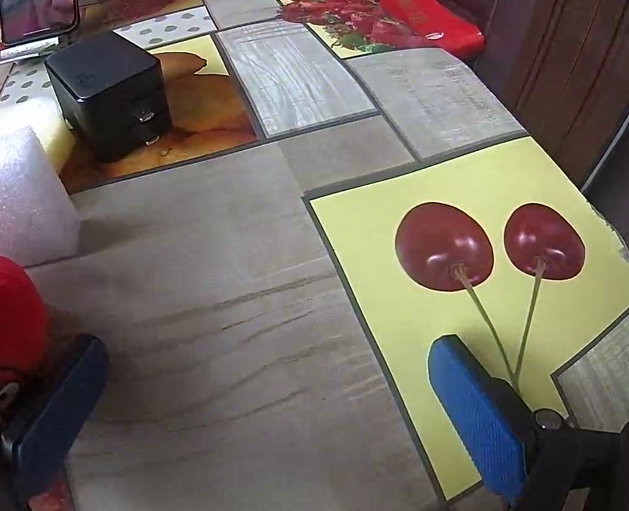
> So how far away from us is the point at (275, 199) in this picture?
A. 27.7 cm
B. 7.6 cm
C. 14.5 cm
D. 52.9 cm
C
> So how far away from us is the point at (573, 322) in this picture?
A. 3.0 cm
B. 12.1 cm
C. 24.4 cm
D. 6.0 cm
B
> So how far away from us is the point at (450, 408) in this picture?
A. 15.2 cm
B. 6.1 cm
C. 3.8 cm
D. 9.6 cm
D
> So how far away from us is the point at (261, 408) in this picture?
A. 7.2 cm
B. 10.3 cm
B
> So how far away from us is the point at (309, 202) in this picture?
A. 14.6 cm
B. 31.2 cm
A
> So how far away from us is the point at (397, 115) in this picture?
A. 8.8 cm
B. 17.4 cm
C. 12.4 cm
B
